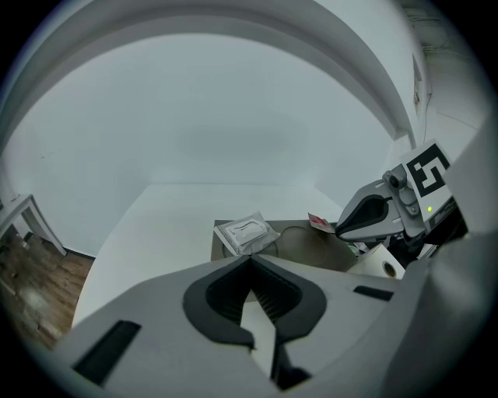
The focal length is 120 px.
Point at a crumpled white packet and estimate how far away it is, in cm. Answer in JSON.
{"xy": [247, 234], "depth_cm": 15.8}
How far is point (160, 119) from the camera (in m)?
0.293
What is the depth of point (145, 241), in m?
0.195
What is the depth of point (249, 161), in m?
0.453
